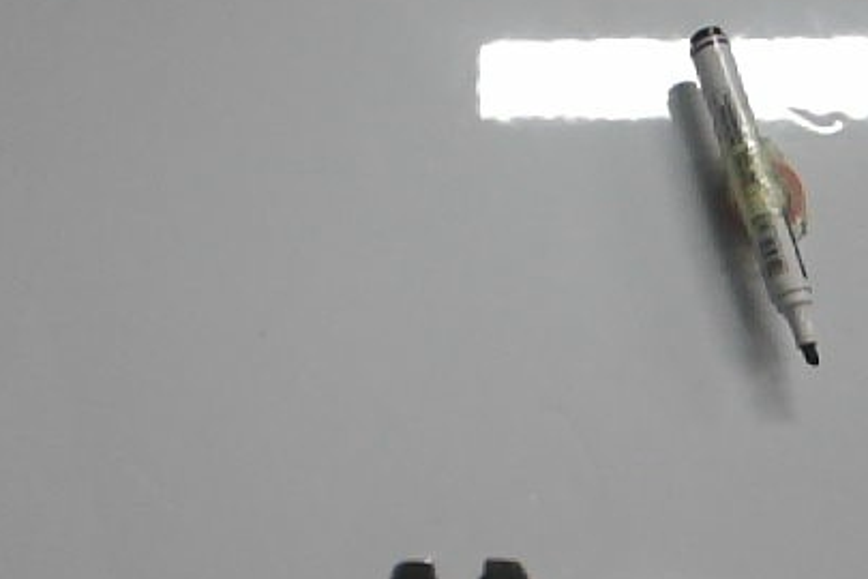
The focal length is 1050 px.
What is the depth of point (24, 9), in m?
0.423
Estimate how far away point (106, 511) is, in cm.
35.5
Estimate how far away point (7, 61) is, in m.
0.413
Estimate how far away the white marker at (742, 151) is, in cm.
40.7
